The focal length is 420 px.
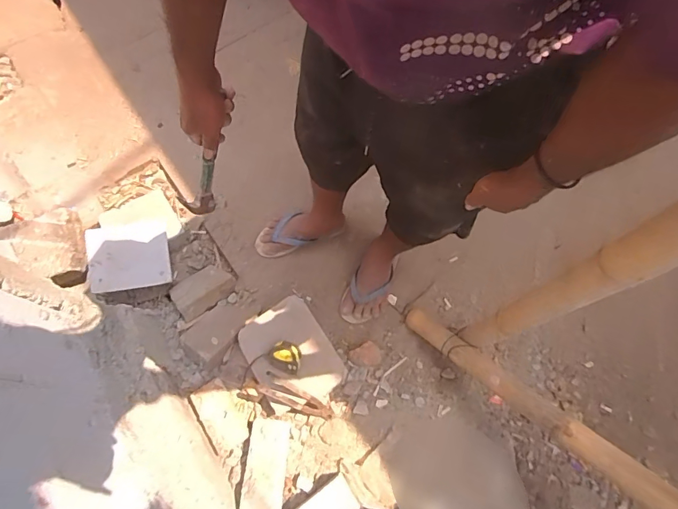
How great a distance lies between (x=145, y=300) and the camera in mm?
1146

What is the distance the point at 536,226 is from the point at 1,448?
4.372 ft

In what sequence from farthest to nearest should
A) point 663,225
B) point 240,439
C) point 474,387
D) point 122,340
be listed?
1. point 474,387
2. point 240,439
3. point 122,340
4. point 663,225

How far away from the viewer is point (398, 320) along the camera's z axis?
1166mm

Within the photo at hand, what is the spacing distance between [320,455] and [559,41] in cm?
93.3

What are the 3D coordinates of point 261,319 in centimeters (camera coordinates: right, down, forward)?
(-20.0, 16.1, 108.1)

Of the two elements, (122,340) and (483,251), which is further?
(483,251)

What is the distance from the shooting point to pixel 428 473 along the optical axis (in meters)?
0.995

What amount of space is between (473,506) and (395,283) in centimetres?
52.5

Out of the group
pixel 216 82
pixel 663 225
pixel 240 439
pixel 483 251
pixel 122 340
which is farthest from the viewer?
pixel 483 251

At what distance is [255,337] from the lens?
1052mm

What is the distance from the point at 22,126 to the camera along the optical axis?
4.204 feet

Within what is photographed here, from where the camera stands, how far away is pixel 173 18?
1.371 feet

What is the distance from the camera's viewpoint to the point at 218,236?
122.6cm

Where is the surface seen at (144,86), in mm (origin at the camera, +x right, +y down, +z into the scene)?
(-675, -584, 1368)

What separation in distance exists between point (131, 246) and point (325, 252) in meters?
0.522

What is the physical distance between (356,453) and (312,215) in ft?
1.986

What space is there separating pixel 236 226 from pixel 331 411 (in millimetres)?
573

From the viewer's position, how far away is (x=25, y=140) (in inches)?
49.52

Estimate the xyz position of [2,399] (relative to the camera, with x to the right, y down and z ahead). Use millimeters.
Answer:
(-366, 156, 451)

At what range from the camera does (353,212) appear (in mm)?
1298

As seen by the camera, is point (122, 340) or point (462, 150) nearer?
point (462, 150)
